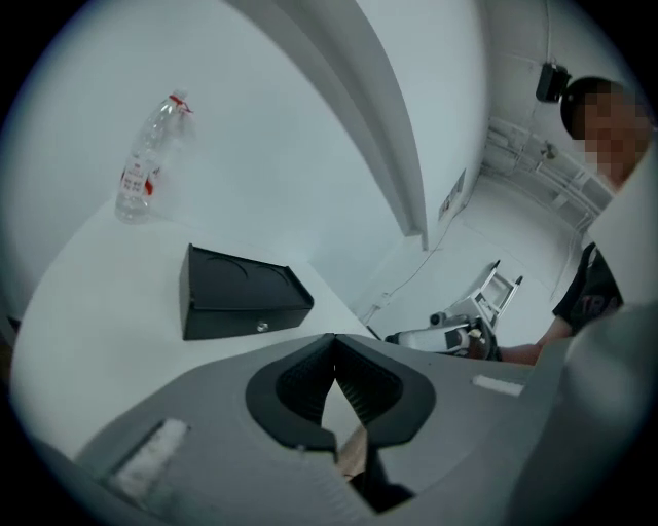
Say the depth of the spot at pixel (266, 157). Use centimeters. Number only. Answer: 38.4
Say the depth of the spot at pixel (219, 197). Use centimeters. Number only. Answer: 37.4
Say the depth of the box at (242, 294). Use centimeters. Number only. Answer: 22.9
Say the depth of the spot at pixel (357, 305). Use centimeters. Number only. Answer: 168.7
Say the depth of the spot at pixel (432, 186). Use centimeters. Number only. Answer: 75.0
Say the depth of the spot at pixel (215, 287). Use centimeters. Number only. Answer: 19.8
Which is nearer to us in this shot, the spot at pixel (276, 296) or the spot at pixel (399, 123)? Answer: spot at pixel (276, 296)
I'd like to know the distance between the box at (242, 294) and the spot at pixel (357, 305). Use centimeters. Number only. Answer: 158.6
